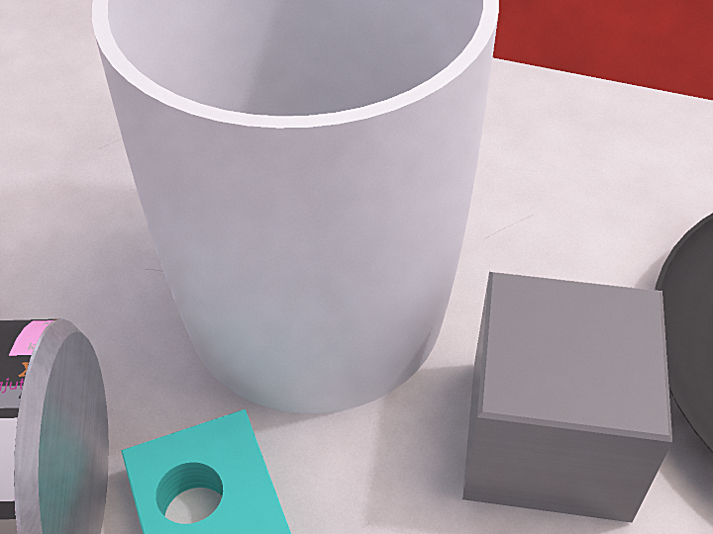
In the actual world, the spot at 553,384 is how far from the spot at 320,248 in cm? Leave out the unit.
8.4

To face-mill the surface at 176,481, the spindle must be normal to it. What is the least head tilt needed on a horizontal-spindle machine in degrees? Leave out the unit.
0

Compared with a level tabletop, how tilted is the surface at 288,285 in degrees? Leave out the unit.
88

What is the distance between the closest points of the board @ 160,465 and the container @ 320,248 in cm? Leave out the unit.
1.1

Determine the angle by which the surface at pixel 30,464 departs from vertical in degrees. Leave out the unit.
37

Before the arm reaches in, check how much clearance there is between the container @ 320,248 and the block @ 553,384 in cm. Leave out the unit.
1.2

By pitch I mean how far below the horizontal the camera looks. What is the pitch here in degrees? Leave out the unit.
50

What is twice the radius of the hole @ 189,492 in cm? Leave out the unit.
2.2

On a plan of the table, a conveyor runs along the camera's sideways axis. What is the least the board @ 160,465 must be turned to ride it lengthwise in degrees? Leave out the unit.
69

